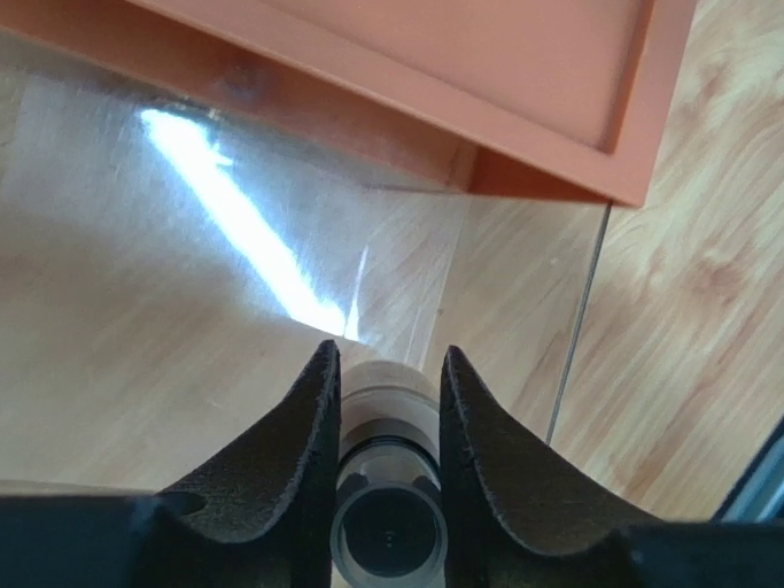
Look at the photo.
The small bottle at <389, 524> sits 5cm from the gripper's fingertips.
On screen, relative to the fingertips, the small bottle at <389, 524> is lower.
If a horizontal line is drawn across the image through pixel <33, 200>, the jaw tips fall below it.
